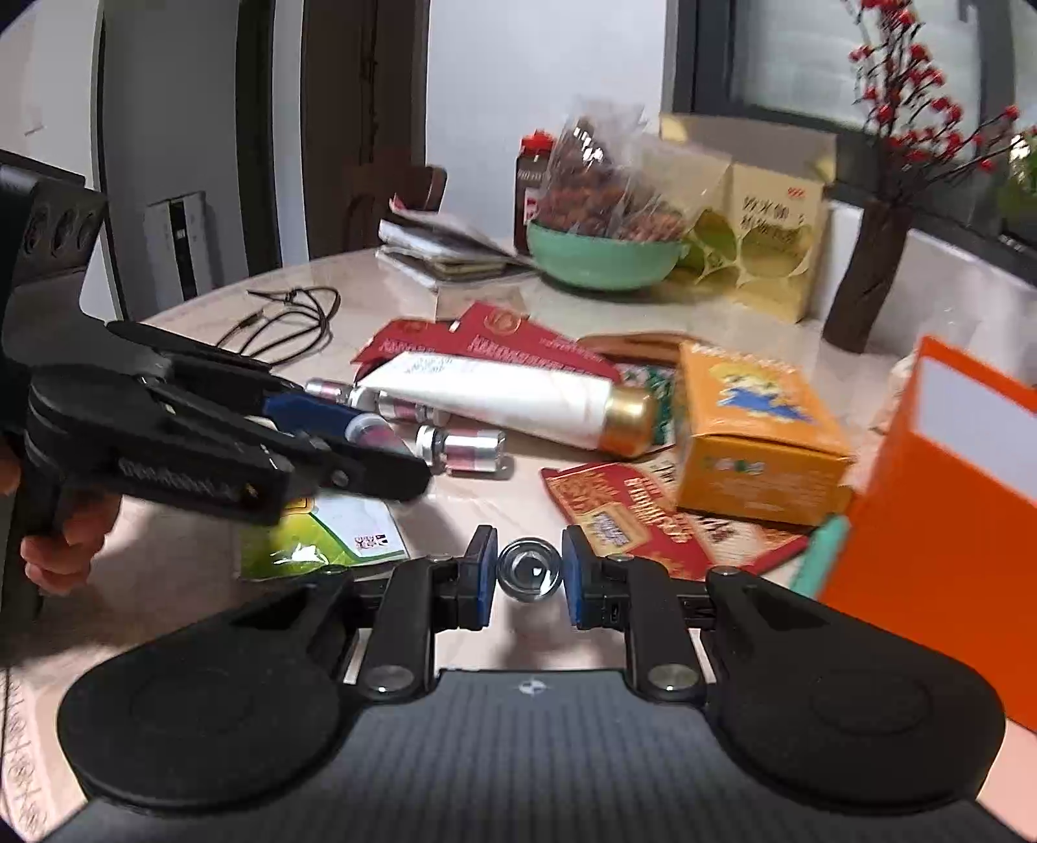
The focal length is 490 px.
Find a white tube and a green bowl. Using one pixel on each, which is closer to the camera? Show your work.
White tube: pixel (512, 399), depth ≈ 25.2 cm
Green bowl: pixel (603, 263), depth ≈ 46.8 cm
Depths: 25.2 < 46.8
Closer: white tube
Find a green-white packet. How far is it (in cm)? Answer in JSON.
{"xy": [325, 535], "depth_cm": 19.9}
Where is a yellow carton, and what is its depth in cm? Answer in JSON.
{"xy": [759, 435], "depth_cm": 19.2}
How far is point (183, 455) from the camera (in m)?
0.09
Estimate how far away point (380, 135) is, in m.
1.61
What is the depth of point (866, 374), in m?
0.39
